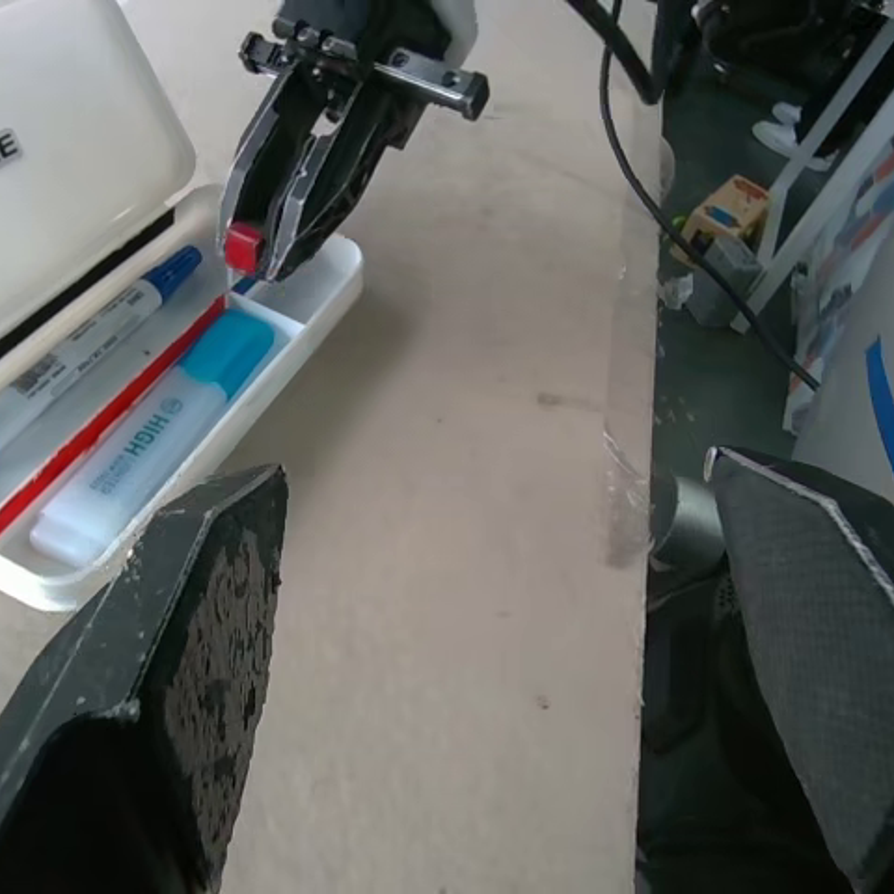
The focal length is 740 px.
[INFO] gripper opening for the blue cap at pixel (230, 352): 2.4cm
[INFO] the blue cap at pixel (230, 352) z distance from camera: 27.6cm
